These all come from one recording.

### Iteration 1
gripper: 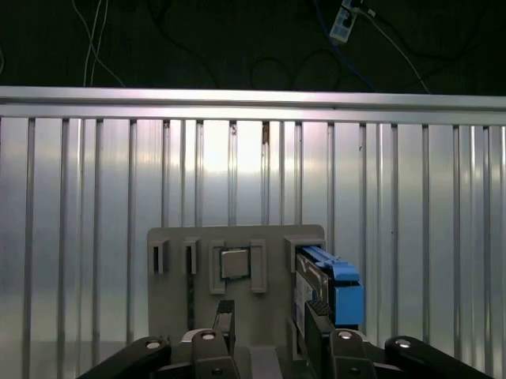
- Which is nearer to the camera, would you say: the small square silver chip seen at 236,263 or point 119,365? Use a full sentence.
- In the depth comparison of the small square silver chip seen at 236,263 and point 119,365, the closer one is point 119,365.
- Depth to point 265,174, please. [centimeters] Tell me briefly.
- Point 265,174 sits 38.5 cm from the camera.
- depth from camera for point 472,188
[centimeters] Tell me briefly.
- In camera coordinates, point 472,188 has a depth of 39.2 cm.

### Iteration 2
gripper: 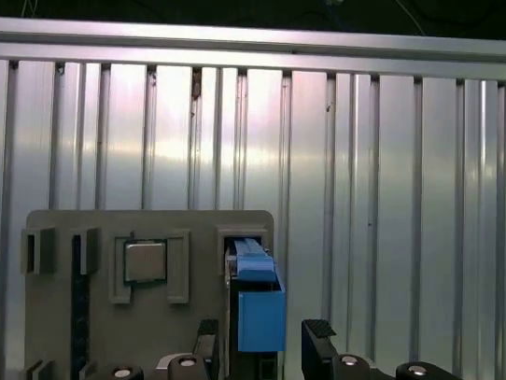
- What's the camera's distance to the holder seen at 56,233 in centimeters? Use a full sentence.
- The photo places the holder seen at 56,233 at a depth of 30.1 cm.

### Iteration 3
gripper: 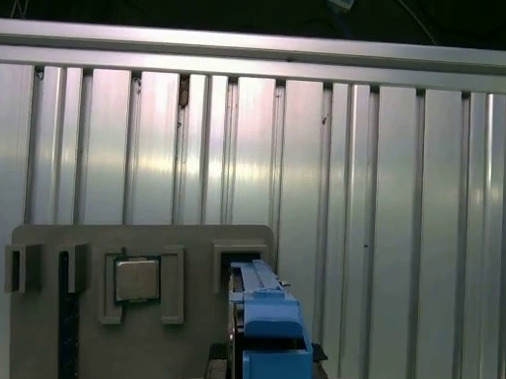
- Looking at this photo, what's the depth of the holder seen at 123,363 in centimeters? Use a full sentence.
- In this image, the depth of the holder seen at 123,363 is roughly 29.6 cm.
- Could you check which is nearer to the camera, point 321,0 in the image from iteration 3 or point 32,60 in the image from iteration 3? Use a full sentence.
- Of point 321,0 in the image from iteration 3 and point 32,60 in the image from iteration 3, nearest the camera position is point 32,60 in the image from iteration 3.
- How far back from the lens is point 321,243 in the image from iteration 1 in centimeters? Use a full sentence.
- The z-distance from the camera to point 321,243 in the image from iteration 1 is 34.9 cm.
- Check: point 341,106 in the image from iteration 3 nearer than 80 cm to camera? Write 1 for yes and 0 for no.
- 1
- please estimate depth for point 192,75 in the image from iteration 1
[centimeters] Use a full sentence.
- The camera sees point 192,75 in the image from iteration 1 at a depth of 121.3 cm.
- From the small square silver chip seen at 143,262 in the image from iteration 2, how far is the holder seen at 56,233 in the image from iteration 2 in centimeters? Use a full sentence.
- The holder seen at 56,233 in the image from iteration 2 lies at a distance from the small square silver chip seen at 143,262 in the image from iteration 2 of about 7.8 cm.
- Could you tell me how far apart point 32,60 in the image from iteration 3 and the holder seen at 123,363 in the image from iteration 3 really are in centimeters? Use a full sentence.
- Going straight from point 32,60 in the image from iteration 3 to the holder seen at 123,363 in the image from iteration 3 covers 25.7 cm.
